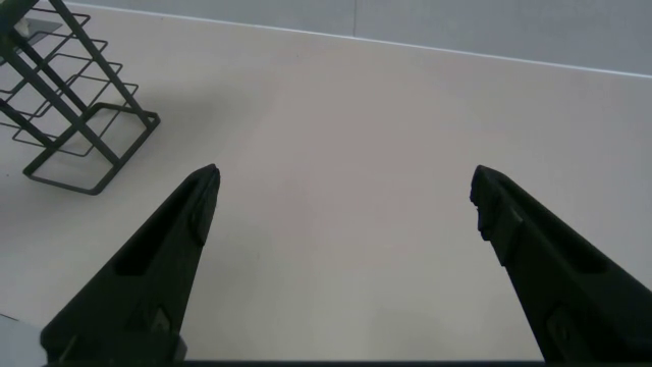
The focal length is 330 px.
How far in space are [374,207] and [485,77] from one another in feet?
0.984

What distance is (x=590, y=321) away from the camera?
6.6cm

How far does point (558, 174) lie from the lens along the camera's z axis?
0.415 m

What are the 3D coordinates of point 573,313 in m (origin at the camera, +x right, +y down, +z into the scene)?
(0.054, 0.028, 0.071)

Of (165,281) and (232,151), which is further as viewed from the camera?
(232,151)

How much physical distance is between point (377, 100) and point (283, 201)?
21.6 centimetres

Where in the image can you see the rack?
(73, 110)

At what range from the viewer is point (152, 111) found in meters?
0.501

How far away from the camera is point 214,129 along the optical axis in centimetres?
47.3

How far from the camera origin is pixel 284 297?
0.339 meters

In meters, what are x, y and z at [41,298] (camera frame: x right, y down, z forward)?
(-0.292, 0.120, 0.342)

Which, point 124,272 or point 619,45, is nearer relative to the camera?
point 124,272

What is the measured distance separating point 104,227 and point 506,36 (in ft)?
2.076

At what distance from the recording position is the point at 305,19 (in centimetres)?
60.5

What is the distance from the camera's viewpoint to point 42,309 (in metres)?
0.337

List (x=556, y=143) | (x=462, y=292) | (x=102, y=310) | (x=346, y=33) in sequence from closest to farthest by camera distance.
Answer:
(x=102, y=310), (x=462, y=292), (x=556, y=143), (x=346, y=33)

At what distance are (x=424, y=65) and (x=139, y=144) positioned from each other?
1.467 feet

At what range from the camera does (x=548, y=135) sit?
45.0cm
